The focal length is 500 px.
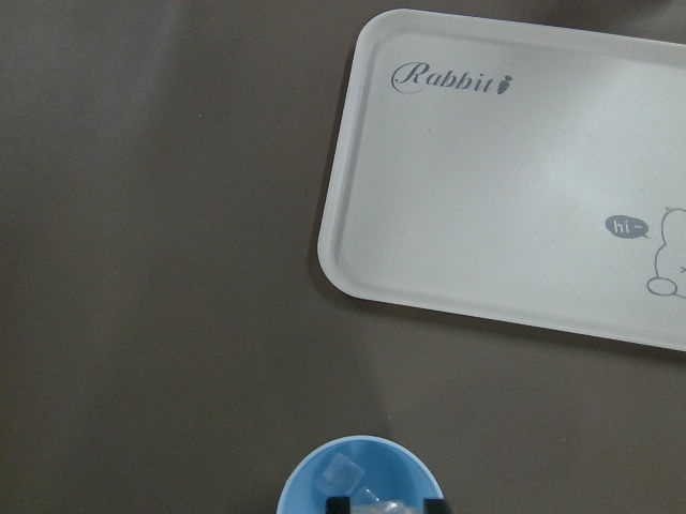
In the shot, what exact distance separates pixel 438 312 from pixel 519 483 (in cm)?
11.2

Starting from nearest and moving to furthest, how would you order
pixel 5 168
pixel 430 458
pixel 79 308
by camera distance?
pixel 430 458, pixel 79 308, pixel 5 168

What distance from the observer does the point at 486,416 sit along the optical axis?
0.307 metres

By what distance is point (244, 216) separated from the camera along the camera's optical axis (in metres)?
0.344

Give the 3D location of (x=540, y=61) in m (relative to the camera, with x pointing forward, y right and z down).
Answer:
(0.368, 0.146, -0.144)

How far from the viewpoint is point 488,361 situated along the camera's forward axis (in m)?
0.315

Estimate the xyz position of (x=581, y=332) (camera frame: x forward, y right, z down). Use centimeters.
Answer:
(31.4, 15.0, 4.9)

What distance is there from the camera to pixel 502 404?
0.309 meters

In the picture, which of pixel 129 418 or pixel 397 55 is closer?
pixel 129 418

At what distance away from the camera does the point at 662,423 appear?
0.304m

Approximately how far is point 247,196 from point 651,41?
31.8 cm

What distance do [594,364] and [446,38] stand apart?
0.255 m

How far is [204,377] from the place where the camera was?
0.317 meters

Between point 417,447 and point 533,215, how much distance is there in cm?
17.1

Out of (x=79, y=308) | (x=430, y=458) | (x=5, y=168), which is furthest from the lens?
(x=5, y=168)

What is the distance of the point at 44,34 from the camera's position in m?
0.386

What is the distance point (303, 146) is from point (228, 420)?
0.632 ft

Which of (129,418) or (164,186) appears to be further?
(164,186)

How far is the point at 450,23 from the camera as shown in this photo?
37.4 cm

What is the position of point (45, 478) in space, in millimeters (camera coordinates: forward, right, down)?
(304, -184, 138)

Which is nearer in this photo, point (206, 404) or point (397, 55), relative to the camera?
point (206, 404)

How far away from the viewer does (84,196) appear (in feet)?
1.151

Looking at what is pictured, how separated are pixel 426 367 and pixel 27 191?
30.5 centimetres
